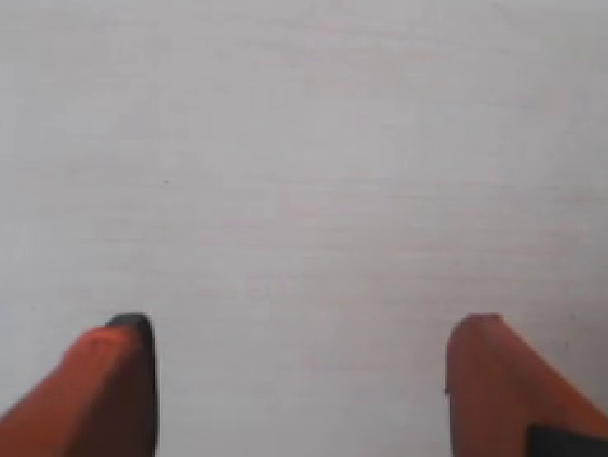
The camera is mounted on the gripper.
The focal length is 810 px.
Operator: Quick one: depth of the point at 537,103 (cm)? Tell me briefly.
Robot: The depth is 24.6 centimetres.
Operator: Quick one: depth of the point at 486,236 (cm)? Tell me briefly.
Robot: The depth is 24.2 centimetres.
Operator: Quick one: depth of the point at 356,428 (cm)? Tell me briefly.
Robot: The depth is 23.6 centimetres.
